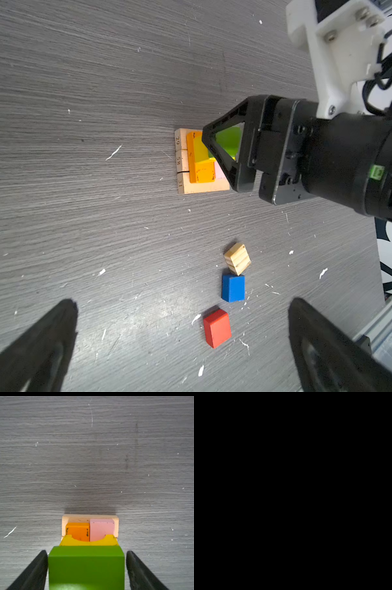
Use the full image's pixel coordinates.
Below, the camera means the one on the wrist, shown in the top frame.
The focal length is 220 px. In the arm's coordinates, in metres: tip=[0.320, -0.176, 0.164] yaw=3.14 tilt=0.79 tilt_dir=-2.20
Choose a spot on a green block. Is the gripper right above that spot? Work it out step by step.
Green block: pixel (229, 140)
Spot straight below the gripper: (101, 261)
Gap right in the image: about 0.094 m
Gap up in the image: about 0.108 m
Image right, in the arm's axes = (cos(yaw), sin(yaw)) = (cos(3.14), sin(3.14)) = (-1.000, 0.002)
Image up, in the arm's axes = (-sin(yaw), cos(yaw)) = (-0.002, -1.000)
Move = gap right * image right + gap up * image up = 0.094 * (-1.000, 0.002) + 0.108 * (-0.002, -1.000) = (-0.094, -0.108) m
Goal = tip + move = (0.320, -0.176) + (-0.094, -0.108) = (0.226, -0.284) m
Distance to move = sqrt((-0.094)^2 + (-0.108)^2) = 0.143 m
Lined up (within 0.02 m)? 0.143 >= 0.02, so no
